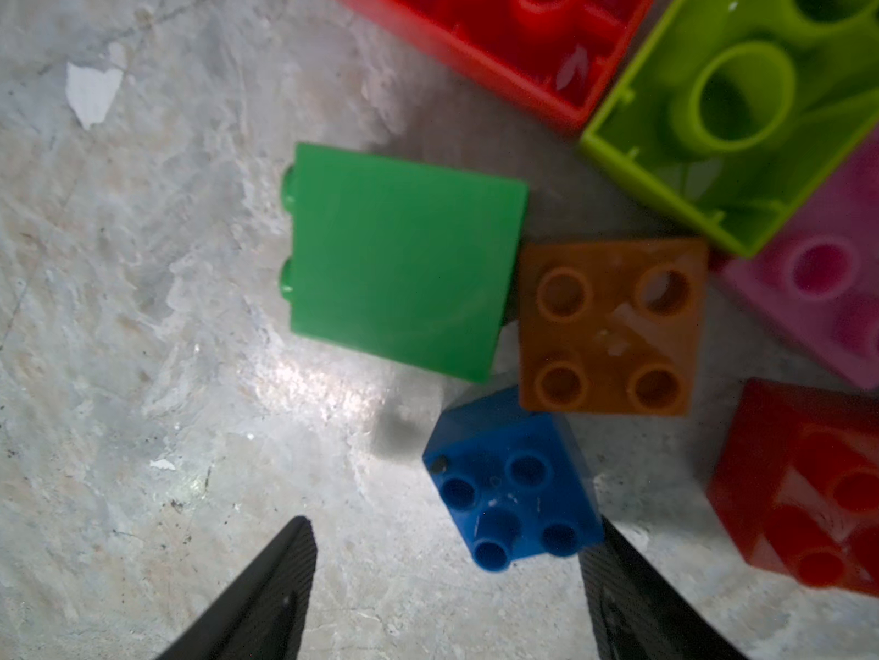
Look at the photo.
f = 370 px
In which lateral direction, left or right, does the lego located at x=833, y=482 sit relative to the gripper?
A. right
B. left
A
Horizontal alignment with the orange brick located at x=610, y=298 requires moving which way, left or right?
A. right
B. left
A
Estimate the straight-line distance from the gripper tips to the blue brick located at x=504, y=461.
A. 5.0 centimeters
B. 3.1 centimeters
B
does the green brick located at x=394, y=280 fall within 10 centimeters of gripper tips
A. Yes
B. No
A
